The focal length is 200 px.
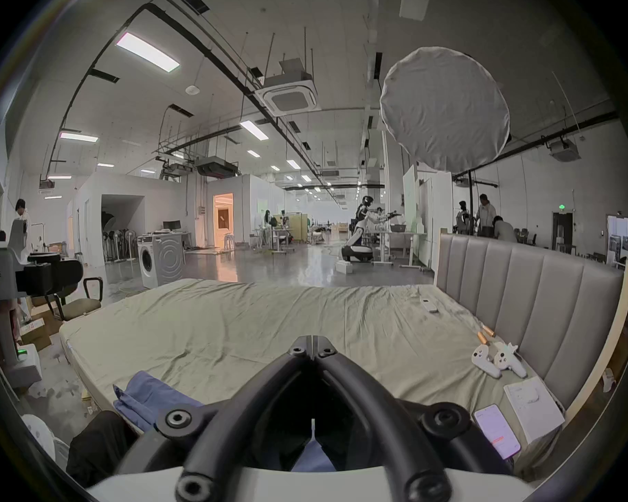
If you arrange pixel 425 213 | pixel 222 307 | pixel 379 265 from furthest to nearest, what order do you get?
pixel 379 265 → pixel 425 213 → pixel 222 307

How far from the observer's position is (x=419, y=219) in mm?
3553

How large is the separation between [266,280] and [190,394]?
2927mm

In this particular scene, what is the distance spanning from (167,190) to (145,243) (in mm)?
5719

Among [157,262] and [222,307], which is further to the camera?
[157,262]

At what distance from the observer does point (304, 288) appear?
4.024ft

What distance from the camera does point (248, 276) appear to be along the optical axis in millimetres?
3499

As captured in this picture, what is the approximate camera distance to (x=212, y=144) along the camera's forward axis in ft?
21.374

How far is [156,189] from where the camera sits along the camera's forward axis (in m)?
5.618

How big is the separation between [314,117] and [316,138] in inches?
56.04

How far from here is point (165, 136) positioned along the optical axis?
560.7 centimetres

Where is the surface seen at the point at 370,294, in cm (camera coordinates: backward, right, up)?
(-106.0, 32.0, -24.8)

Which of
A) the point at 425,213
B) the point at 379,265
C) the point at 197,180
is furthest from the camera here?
the point at 197,180

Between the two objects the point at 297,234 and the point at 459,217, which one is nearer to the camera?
the point at 459,217

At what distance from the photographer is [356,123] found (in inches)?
254.59

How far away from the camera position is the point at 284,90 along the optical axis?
8.504 ft

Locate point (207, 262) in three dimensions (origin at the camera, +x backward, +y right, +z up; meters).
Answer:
(-4.752, -2.869, -0.301)

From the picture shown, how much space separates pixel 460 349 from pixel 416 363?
0.186m

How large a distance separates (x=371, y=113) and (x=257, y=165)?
521.0 cm

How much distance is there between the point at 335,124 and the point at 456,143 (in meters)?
7.286

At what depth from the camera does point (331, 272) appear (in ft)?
11.903

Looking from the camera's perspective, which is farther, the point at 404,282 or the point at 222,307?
the point at 404,282

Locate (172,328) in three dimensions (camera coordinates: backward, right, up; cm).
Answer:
(-63.1, -59.3, -32.3)
